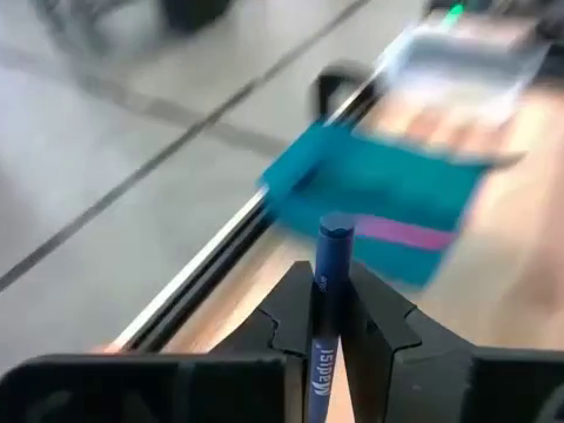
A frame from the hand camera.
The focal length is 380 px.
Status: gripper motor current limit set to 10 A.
> Could you estimate how far the point at (210,32) is from the camera? Roughly is fine.
About 3.1 m
> Are the camera and the blue pen at (328,293) separated by more than 0.2 m? Write 1 for yes and 0 for no.
0
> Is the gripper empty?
No, the gripper is holding something.
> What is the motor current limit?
10 A.
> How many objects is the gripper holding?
Just one.
> Verify: the point at (209,310) has smaller depth from the camera than the point at (385,88). Write 1 for yes and 0 for no.
1
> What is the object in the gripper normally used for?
It is normally used for writing or drawing.
